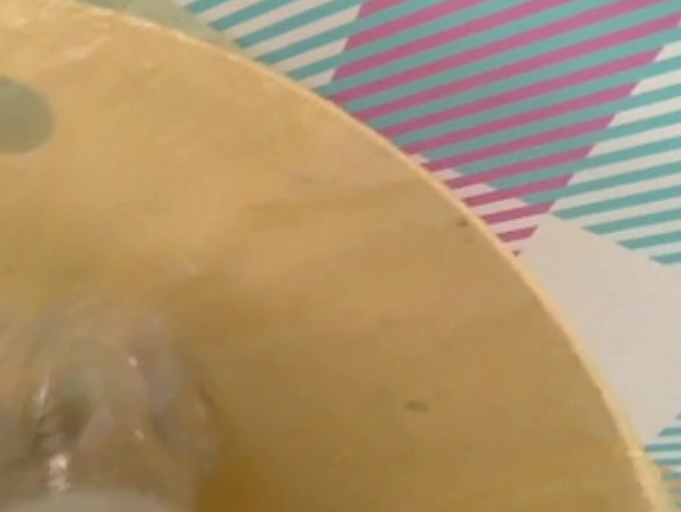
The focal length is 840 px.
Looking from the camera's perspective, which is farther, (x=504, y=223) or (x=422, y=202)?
(x=504, y=223)

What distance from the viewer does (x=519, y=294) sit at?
197 millimetres

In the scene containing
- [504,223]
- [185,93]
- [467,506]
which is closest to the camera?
[467,506]

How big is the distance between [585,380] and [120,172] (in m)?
0.140

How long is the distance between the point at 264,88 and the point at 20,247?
0.097m

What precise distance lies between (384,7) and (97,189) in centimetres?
10.9

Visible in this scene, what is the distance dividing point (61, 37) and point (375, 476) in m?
0.147

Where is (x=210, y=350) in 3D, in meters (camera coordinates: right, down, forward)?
(-0.041, 0.030, 0.263)

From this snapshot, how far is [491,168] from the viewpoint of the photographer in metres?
0.301

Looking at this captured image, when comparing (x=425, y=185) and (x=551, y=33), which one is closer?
(x=425, y=185)

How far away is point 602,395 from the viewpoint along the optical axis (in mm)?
179

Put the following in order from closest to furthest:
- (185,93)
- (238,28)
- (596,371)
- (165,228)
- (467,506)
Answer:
(596,371) → (467,506) → (185,93) → (165,228) → (238,28)

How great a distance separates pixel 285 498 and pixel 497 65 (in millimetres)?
152

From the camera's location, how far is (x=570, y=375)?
185mm

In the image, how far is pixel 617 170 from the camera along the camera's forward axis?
0.290 metres

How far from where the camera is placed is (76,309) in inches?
10.30

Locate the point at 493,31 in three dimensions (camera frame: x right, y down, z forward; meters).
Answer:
(0.047, -0.070, 0.271)

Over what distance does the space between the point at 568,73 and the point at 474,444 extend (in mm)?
128

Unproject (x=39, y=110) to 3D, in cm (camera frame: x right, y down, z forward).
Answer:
(-8.6, -4.2, 23.1)

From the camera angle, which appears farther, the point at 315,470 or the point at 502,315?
the point at 315,470

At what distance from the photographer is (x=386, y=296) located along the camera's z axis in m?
0.225

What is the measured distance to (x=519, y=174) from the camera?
0.300 m

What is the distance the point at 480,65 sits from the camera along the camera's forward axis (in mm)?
279
